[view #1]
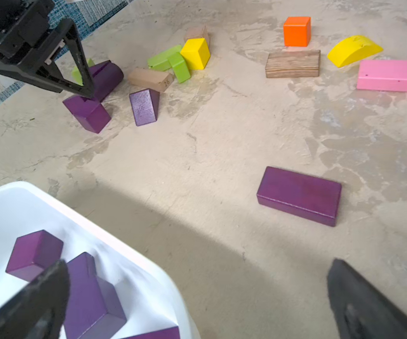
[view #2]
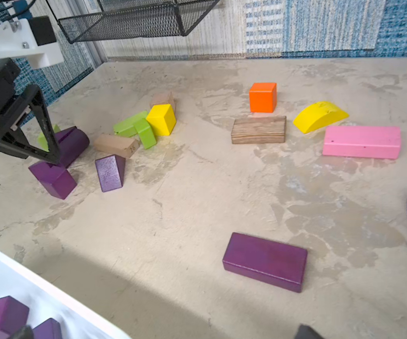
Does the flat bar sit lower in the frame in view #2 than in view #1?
yes

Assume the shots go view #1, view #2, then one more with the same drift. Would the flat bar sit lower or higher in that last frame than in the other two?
lower

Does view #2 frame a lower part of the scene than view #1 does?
no

